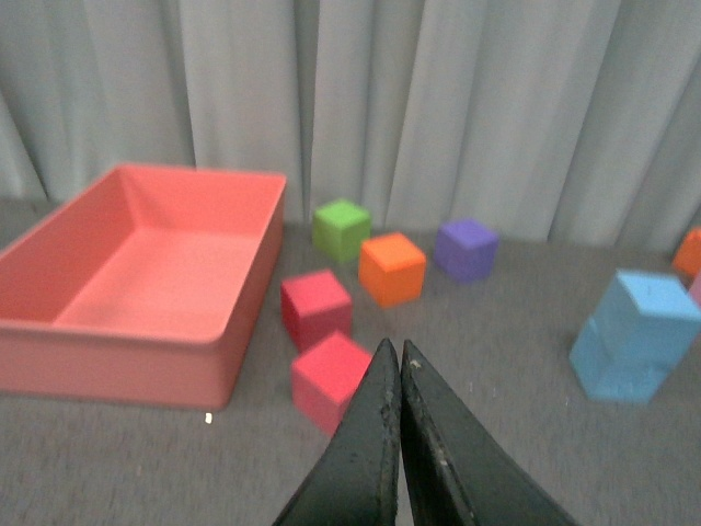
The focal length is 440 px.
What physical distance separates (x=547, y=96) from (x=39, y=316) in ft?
2.196

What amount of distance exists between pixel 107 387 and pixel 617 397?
491 mm

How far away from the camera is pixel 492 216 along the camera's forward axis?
69.3 centimetres

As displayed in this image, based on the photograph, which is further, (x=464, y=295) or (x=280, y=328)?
(x=464, y=295)

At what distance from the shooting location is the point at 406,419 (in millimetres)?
83

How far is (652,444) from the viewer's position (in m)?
0.403

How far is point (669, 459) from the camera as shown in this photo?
0.391 metres

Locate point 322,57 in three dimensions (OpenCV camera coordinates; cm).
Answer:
(-3.5, -27.4, 56.3)

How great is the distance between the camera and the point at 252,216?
64.4cm

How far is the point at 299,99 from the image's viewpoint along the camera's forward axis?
0.631 metres

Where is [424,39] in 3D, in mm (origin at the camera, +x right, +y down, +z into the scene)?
(93, -285, 541)

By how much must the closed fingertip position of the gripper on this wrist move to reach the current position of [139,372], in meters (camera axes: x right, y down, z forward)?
(-0.189, 0.069, 0.268)

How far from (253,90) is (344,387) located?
44.1 cm

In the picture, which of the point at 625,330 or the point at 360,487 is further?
the point at 625,330

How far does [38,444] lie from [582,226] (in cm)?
75.5

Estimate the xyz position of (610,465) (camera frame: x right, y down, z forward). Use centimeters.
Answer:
(23.1, 17.3, 38.3)

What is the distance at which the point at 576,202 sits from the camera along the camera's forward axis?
27.12 inches

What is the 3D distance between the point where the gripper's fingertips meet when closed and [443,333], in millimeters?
426

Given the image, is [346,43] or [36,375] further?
[346,43]

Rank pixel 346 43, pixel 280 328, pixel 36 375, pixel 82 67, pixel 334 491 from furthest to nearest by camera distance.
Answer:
pixel 82 67 → pixel 346 43 → pixel 280 328 → pixel 36 375 → pixel 334 491

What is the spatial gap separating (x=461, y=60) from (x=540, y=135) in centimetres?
15.5

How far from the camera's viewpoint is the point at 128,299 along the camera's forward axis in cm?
52.9

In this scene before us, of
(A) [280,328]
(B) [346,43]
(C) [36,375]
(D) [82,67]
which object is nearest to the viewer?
(C) [36,375]

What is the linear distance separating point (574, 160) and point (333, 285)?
0.443 meters

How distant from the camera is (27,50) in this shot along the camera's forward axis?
0.611 metres

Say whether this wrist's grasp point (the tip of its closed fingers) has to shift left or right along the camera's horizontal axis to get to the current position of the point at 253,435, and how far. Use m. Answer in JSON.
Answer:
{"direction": "left", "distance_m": 0.096}

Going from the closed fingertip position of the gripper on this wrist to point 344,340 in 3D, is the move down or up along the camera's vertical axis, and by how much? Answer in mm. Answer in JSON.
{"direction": "down", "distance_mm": 48}
